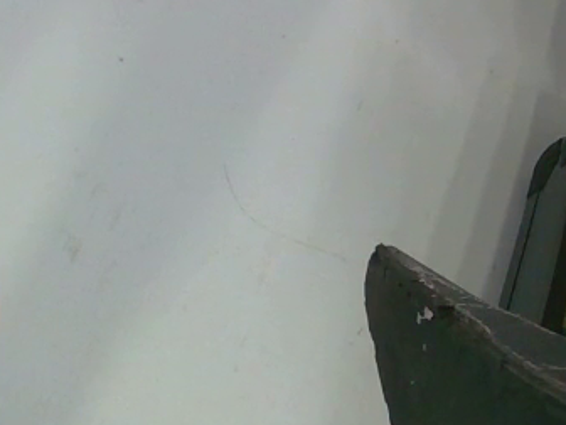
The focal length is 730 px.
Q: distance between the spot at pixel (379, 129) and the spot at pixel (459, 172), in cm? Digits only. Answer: 6.1
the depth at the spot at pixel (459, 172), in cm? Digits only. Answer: 50.2
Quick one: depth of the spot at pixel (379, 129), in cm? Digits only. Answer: 49.2
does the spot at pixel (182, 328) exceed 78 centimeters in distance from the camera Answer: No
